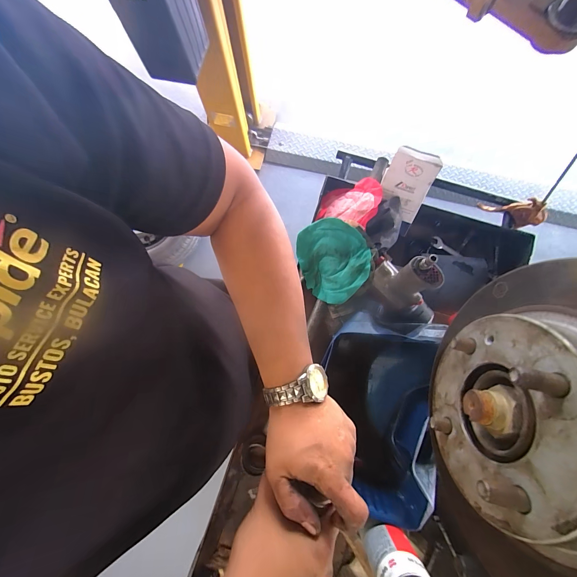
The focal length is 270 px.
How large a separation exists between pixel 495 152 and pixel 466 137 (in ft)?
0.485

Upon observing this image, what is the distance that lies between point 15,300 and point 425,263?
412 millimetres

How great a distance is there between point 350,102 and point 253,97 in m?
0.532

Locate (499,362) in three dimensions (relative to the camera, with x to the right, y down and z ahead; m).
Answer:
(0.149, 0.053, 0.189)

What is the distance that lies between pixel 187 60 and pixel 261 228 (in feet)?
2.995

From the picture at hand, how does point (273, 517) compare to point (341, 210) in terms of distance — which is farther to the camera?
point (341, 210)

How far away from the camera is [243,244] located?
0.918 ft

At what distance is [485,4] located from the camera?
0.391 metres

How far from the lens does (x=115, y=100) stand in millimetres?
160

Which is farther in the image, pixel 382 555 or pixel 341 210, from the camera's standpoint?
pixel 341 210

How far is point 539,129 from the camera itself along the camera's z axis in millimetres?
1077

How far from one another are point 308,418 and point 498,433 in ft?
0.509

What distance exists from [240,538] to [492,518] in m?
0.203

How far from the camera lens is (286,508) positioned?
238 millimetres

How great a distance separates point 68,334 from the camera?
0.152 meters

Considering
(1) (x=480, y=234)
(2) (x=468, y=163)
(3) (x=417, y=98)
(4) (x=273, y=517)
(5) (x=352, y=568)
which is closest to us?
(4) (x=273, y=517)

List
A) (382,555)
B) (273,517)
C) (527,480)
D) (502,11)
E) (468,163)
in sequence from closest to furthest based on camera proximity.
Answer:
(527,480), (273,517), (382,555), (502,11), (468,163)

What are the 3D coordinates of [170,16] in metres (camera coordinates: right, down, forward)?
(-0.311, -0.720, 0.704)

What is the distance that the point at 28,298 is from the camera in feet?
0.442

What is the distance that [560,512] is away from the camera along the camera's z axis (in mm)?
134

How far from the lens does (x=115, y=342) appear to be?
0.636 feet

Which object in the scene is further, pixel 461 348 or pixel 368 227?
pixel 368 227

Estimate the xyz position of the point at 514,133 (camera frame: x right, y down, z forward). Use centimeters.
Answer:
(96.2, -65.8, 113.1)
